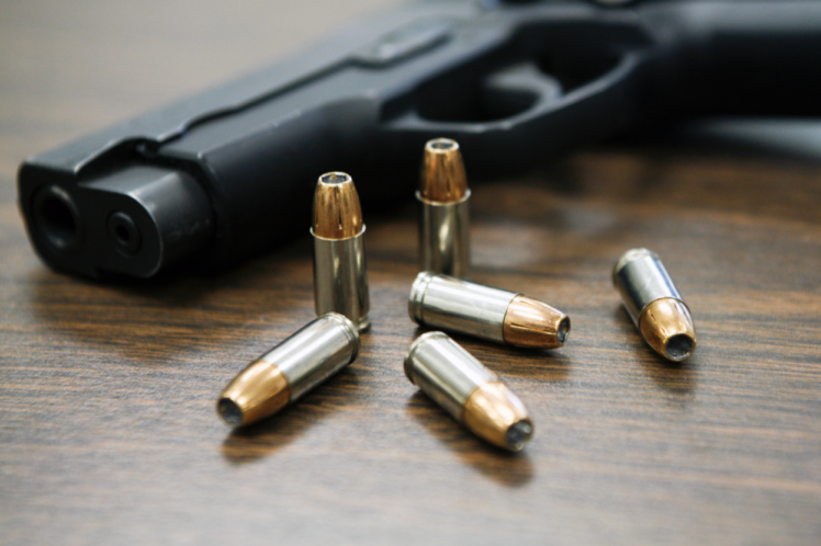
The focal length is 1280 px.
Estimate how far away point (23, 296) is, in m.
0.24
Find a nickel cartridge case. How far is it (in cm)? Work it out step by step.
Pixel: (339, 250)
Endpoints: (332, 172), (359, 330)
Apparent size = √((359 − 332)² + (330 − 172)²) = 160 px
True size ≈ 2.9 cm
Distance from the camera = focal length × true size / apparent size = 1280 × 2.9 / 160 = 23.2 cm
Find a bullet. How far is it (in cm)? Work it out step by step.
Pixel: (485, 313)
Endpoints: (408, 294), (569, 332)
Apparent size = √((569 − 408)² + (332 − 294)²) = 165 px
True size ≈ 2.9 cm
Distance from the camera = focal length × true size / apparent size = 1280 × 2.9 / 165 = 22.5 cm
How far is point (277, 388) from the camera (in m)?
0.21
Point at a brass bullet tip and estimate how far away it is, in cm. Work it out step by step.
Pixel: (254, 395)
Endpoints: (220, 417), (283, 374)
Apparent size = √((283 − 220)² + (417 − 374)²) = 76 px
True size ≈ 1.2 cm
Distance from the camera = focal length × true size / apparent size = 1280 × 1.2 / 76 = 20.2 cm
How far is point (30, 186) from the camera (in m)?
0.24
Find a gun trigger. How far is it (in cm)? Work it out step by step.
Pixel: (518, 90)
Endpoints: (483, 98), (558, 81)
Apparent size = √((558 − 483)² + (98 − 81)²) = 77 px
True size ≈ 1.8 cm
Distance from the camera = focal length × true size / apparent size = 1280 × 1.8 / 77 = 29.9 cm
